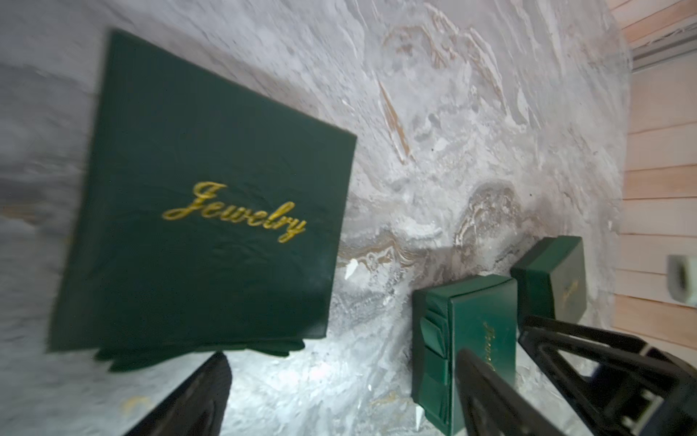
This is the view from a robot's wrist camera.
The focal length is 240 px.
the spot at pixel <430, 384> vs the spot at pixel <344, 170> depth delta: 0.053m.
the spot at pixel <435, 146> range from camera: 0.187m.
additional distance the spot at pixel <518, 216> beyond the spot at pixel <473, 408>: 0.175m.
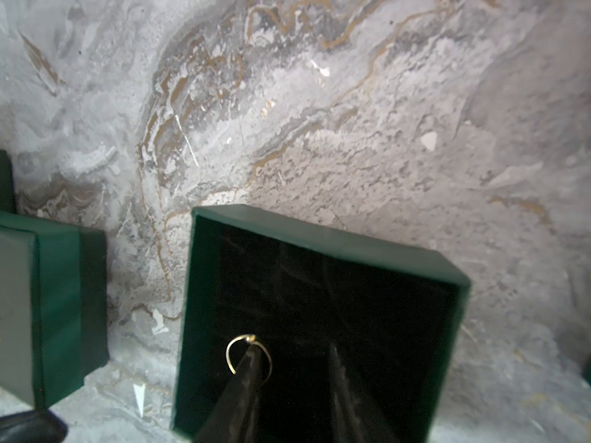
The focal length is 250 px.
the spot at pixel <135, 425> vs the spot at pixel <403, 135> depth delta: 0.064m.
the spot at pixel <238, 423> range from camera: 0.061m.
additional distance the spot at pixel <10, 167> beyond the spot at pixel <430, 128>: 0.092m.
